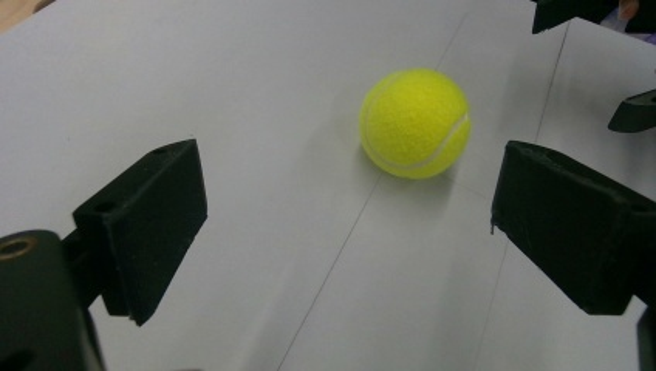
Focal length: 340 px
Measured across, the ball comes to 63 mm.
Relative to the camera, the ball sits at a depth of 177 mm.
